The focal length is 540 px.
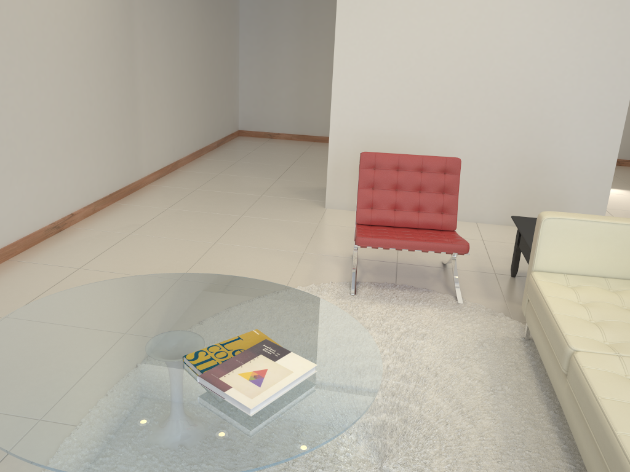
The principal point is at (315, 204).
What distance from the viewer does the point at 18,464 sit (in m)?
2.00

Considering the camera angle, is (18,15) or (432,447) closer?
(432,447)

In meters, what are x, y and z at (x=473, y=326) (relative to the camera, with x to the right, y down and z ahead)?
(0.91, 0.71, 3.14)

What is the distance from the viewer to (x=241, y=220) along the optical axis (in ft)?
15.6

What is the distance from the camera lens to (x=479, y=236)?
15.3 feet

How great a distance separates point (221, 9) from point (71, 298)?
5.89 metres

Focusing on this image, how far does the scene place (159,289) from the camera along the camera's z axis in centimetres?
252

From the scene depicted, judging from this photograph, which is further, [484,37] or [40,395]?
[484,37]

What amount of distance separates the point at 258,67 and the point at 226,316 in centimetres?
663

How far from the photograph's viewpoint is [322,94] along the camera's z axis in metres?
8.35

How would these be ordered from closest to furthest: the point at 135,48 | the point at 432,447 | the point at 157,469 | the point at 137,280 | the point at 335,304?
the point at 157,469 → the point at 432,447 → the point at 137,280 → the point at 335,304 → the point at 135,48

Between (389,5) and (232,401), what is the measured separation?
3815 mm

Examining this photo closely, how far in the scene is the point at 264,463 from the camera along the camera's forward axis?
152cm

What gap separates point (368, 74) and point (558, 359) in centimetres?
317

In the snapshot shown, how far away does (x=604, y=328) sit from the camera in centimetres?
230

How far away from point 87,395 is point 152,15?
457cm

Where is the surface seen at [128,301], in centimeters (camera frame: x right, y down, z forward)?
(-82, 43, 239)

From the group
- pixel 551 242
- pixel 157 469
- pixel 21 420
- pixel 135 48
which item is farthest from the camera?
pixel 135 48

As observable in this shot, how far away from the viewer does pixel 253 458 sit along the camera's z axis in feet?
5.04

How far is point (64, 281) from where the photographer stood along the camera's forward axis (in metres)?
3.46

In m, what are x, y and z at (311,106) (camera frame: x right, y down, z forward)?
(-0.05, -1.51, 8.43)

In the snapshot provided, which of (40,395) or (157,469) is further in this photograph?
(40,395)

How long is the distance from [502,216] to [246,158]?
3481 mm
